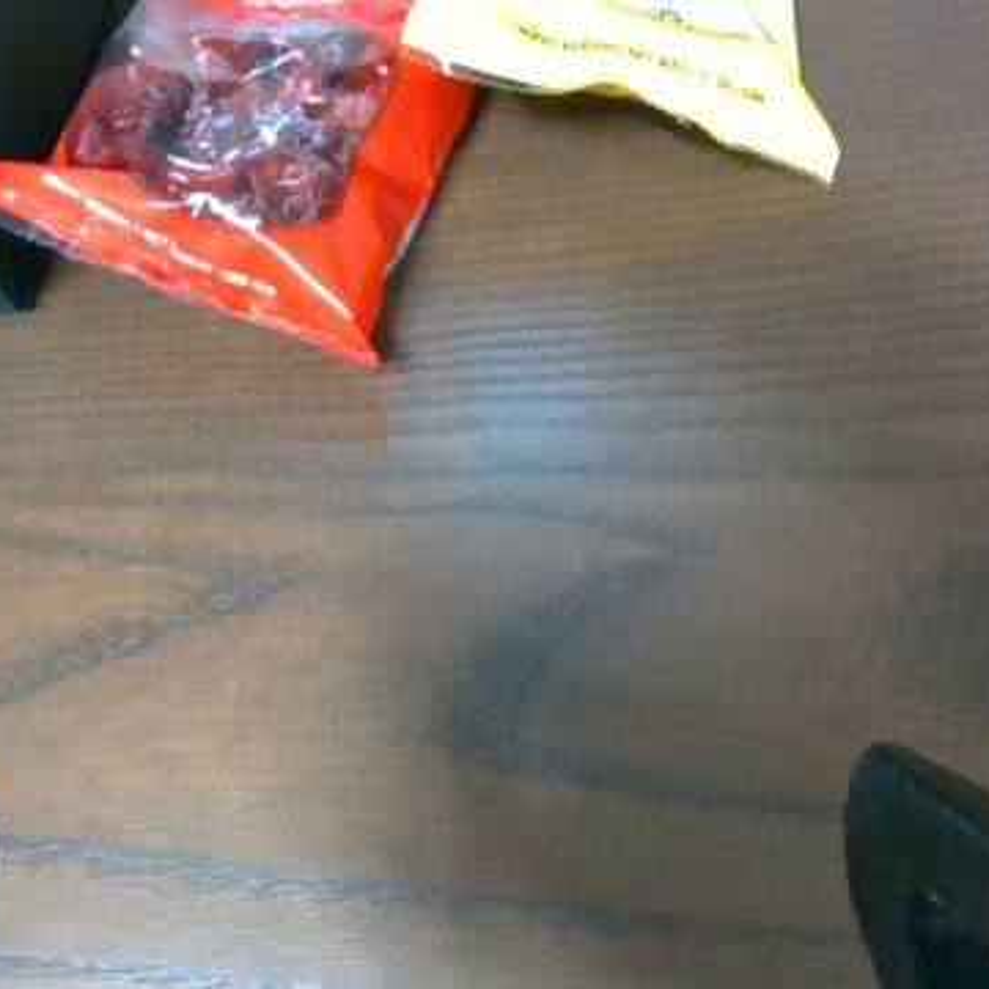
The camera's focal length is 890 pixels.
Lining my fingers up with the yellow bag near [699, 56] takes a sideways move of 7.0 cm right.
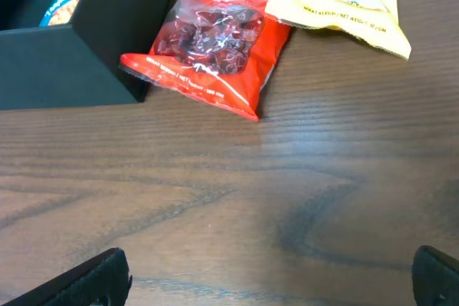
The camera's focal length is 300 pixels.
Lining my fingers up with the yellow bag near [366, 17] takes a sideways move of 7.0 cm right.
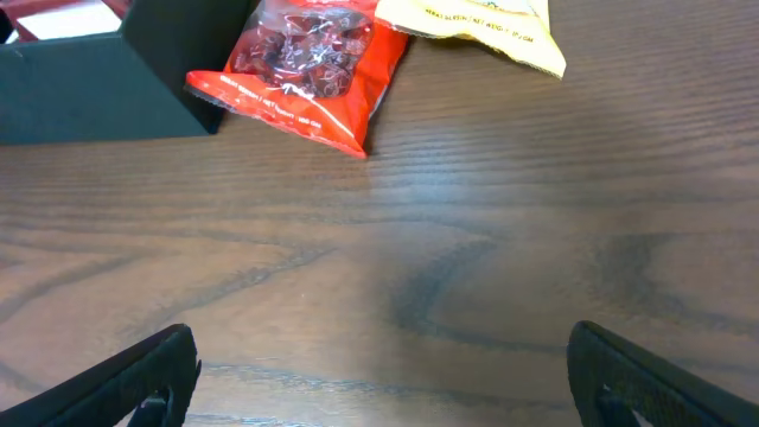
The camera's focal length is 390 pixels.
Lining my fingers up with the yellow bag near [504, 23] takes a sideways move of 6.9 cm right.
